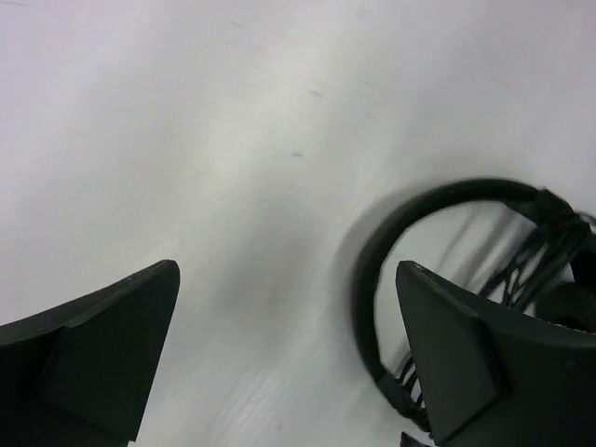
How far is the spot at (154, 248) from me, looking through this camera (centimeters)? ~22 centimeters
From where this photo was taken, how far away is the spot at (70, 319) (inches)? ~3 inches
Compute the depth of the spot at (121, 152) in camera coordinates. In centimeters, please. ~22 centimeters
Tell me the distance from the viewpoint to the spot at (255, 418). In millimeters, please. ~236 millimeters
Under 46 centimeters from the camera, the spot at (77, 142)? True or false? true
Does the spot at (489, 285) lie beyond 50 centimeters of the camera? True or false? false
